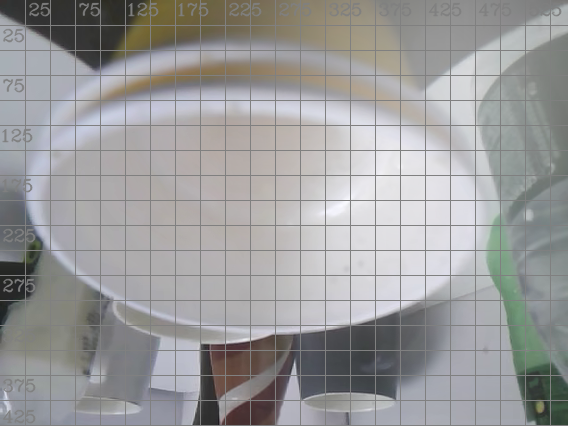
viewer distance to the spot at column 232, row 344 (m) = 0.273
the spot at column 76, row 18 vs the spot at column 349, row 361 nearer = spot at column 76, row 18
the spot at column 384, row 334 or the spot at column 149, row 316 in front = spot at column 149, row 316
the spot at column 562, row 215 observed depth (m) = 0.119
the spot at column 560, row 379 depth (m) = 0.209
